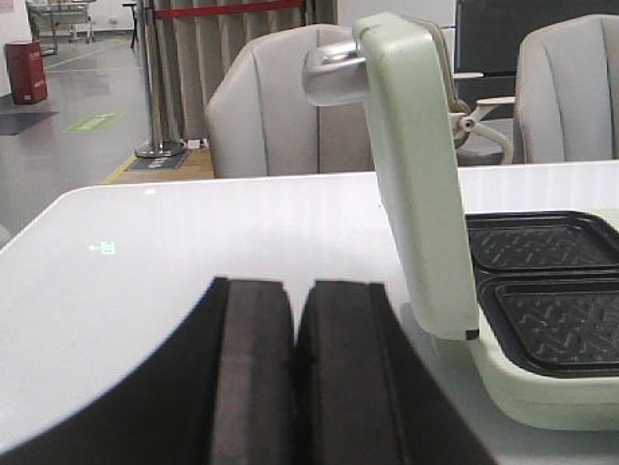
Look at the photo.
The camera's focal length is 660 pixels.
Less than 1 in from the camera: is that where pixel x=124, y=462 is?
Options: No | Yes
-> No
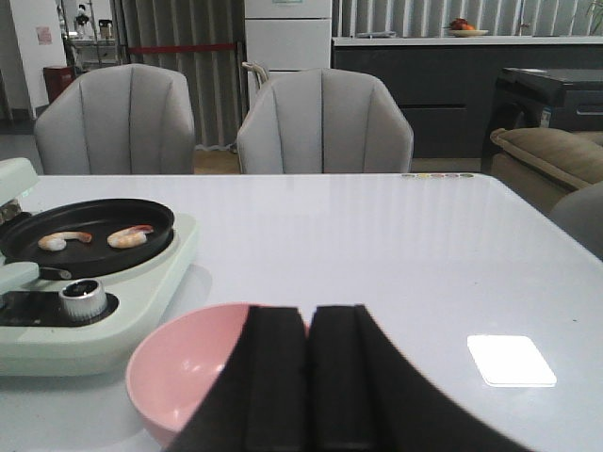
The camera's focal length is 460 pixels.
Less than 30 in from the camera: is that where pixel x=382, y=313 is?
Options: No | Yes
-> Yes
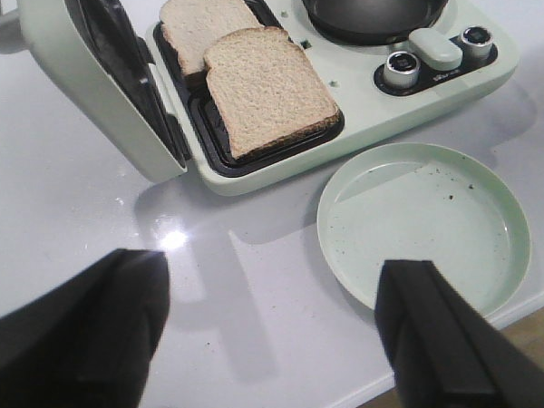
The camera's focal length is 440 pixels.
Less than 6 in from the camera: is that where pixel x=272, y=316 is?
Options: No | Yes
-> No
